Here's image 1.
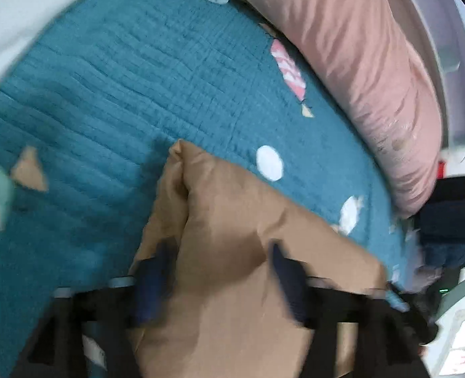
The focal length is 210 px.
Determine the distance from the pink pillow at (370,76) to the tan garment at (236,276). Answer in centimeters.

Roughly 34.4 cm in a straight line.

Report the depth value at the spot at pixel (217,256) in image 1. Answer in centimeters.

Its depth is about 11.2 cm.

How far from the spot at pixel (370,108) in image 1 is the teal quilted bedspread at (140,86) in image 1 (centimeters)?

I get 36.1 cm.

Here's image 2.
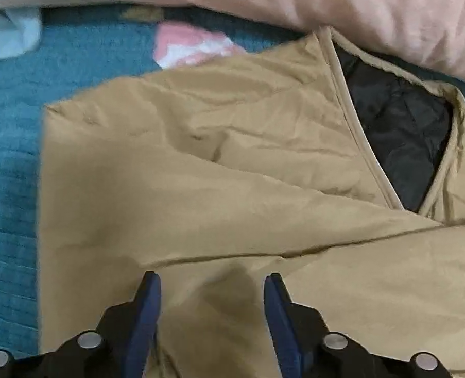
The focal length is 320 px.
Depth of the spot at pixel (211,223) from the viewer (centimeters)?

I'd say 14.6 cm.

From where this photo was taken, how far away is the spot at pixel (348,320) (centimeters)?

That's 14.0 cm.

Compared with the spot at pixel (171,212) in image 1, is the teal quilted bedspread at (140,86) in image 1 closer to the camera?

no

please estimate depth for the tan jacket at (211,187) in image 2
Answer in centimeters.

15.1 cm or so.

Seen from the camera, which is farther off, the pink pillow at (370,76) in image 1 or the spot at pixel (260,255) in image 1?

Looks like the pink pillow at (370,76) in image 1.

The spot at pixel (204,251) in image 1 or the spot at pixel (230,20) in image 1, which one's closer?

That would be the spot at pixel (204,251) in image 1.

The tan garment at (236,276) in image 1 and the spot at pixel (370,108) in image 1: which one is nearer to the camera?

The tan garment at (236,276) in image 1 is nearer.

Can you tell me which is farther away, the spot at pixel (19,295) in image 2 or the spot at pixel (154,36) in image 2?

Probably the spot at pixel (154,36) in image 2.

